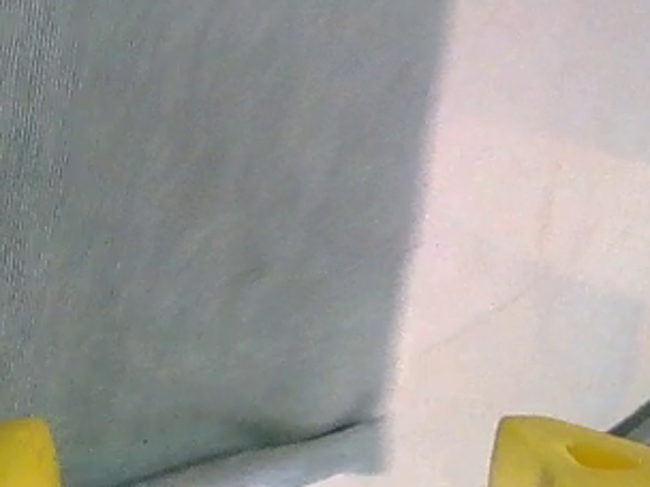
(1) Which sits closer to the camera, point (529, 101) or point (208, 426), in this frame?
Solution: Point (208, 426).
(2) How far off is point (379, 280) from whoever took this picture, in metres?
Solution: Around 0.226 m.
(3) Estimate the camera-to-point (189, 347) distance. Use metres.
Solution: Around 0.179 m.
